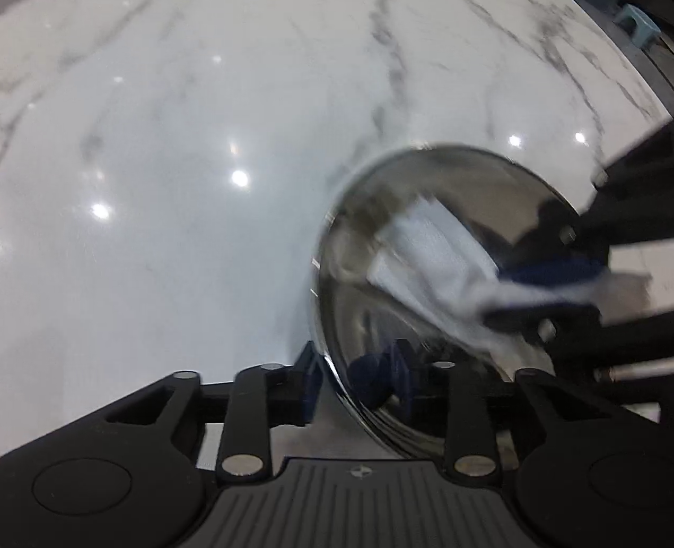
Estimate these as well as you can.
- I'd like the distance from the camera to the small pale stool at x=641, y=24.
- About 1197 mm
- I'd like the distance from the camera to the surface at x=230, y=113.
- About 216 mm
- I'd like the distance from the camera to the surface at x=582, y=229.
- About 121 mm
